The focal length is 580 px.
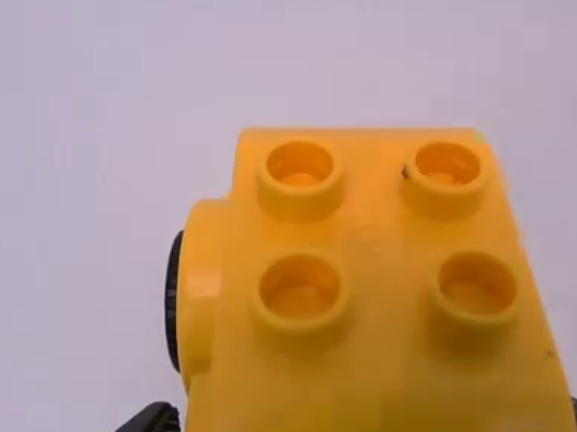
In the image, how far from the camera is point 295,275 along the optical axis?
0.221 ft

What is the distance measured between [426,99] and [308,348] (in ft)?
0.70

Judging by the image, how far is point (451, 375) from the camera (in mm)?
60

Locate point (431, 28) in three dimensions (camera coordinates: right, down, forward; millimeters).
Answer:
(70, -92, 278)

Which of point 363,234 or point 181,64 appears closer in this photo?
point 363,234

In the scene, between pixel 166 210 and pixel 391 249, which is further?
pixel 166 210

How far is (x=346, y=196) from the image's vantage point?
2.98 inches

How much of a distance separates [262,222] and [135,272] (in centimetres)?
13.8

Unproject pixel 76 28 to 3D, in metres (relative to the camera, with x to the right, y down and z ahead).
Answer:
(-0.086, -0.076, 0.248)

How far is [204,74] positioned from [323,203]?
186 millimetres

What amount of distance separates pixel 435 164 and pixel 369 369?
31mm

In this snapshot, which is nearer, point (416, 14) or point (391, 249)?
point (391, 249)

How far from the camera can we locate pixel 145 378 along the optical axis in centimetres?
18.6

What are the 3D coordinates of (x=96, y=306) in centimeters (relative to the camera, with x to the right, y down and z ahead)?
(-6.1, 2.9, 19.5)

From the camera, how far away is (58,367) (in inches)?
7.28

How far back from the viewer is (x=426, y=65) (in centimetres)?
26.6

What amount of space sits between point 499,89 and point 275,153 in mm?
220

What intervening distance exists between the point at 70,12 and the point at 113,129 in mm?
62

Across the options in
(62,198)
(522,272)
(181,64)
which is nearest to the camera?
(522,272)

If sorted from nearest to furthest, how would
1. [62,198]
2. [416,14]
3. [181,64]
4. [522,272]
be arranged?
1. [522,272]
2. [62,198]
3. [181,64]
4. [416,14]

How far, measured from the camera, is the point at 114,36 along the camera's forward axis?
0.814ft

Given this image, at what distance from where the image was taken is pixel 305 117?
242mm

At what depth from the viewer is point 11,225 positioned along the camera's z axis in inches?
8.04
